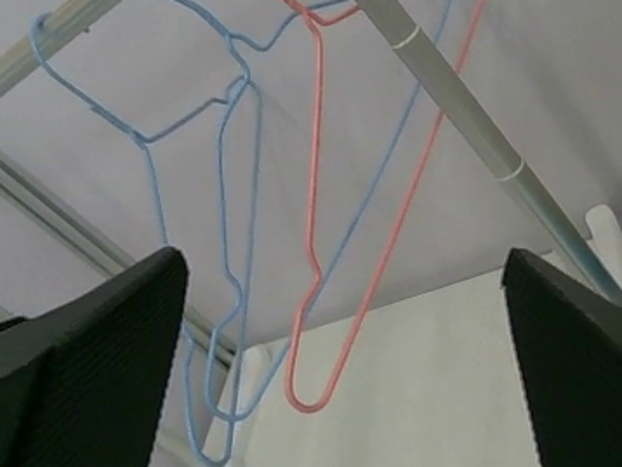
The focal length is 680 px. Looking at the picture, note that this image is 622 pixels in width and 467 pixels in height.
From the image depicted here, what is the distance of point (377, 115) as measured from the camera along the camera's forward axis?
0.680 metres

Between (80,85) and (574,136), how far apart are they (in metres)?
0.517

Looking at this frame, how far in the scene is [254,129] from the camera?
28.58 inches

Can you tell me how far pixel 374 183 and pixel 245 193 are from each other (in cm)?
15.9

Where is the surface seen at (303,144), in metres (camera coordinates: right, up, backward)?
(-0.008, 0.096, -0.728)

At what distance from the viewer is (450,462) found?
656 mm

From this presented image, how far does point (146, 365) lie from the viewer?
0.135 metres

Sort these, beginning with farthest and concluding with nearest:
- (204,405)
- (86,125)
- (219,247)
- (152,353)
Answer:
(204,405), (219,247), (86,125), (152,353)

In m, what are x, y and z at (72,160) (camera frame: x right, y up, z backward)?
(-0.285, 0.088, -0.825)

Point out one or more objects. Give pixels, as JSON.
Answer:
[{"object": "pink hanger", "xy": [310, 405]}]

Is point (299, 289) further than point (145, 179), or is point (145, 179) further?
point (299, 289)

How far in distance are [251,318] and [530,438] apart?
18.19 inches

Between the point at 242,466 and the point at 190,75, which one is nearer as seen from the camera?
the point at 190,75

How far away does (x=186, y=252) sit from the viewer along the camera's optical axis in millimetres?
904

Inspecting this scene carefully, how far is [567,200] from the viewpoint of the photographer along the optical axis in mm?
707

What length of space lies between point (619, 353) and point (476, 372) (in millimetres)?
640

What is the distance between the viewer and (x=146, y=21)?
2.156 feet

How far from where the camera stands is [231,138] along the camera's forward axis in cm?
74.3
